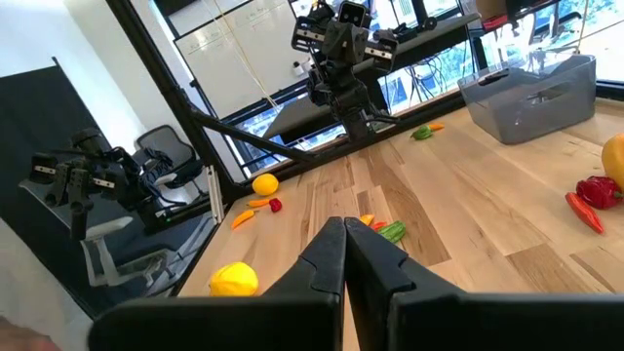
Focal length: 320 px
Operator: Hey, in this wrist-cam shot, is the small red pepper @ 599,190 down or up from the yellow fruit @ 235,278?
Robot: Up
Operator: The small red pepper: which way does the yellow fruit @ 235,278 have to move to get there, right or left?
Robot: Right
